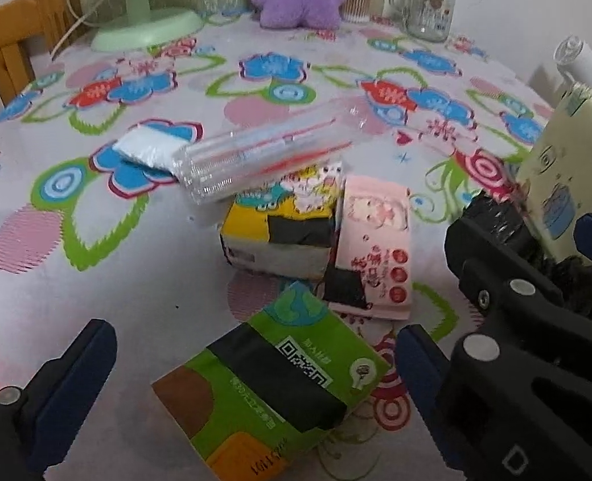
Need the closer of the point at <531, 245> and the green tissue pack located at <271, 394> to the camera.
The green tissue pack located at <271, 394>.
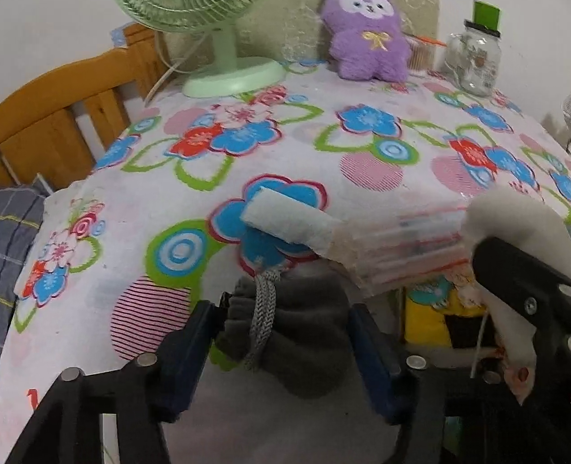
Need the closer of the point at <320, 347> and the table located at <366, 146> to the camera.
The point at <320, 347>.
